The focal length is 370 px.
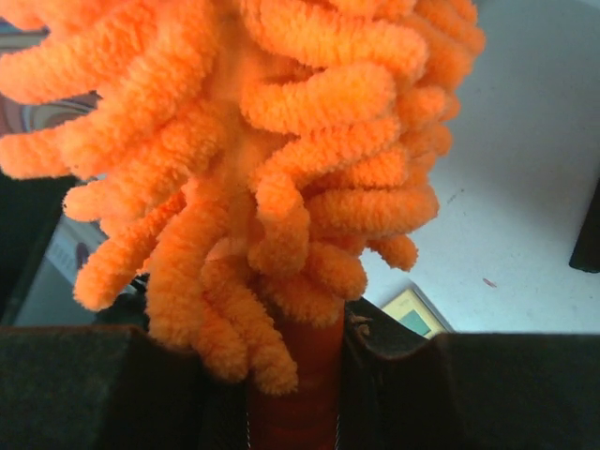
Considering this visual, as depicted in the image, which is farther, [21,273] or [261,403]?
[21,273]

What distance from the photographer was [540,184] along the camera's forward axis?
30.6 centimetres

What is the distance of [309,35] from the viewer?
0.198ft

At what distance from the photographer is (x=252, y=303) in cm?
7.4

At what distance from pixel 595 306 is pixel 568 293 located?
2.0cm

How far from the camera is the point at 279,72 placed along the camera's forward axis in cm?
6.7

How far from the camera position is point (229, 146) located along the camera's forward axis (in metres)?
0.069

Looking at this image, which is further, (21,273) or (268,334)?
(21,273)

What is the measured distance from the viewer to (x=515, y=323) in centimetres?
30.8

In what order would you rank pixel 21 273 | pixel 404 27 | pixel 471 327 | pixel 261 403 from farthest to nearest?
1. pixel 471 327
2. pixel 21 273
3. pixel 261 403
4. pixel 404 27

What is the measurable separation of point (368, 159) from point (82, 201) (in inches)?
2.18

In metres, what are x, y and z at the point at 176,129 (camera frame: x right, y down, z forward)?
(-0.021, -0.017, 0.063)

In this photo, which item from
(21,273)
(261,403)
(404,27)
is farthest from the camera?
(21,273)

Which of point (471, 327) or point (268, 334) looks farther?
point (471, 327)

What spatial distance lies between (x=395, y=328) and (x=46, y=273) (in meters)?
0.545

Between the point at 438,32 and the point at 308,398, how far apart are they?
0.263 feet

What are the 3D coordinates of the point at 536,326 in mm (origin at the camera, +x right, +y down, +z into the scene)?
(196, 80, 303)

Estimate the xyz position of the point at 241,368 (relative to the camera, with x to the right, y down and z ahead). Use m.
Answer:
(-0.010, 0.024, 0.065)

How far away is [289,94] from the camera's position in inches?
2.51

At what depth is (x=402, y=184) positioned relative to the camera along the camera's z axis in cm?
7.3

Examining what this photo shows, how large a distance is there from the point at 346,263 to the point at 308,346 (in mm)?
20

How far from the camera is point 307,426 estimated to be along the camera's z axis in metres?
0.084

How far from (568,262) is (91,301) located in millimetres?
344
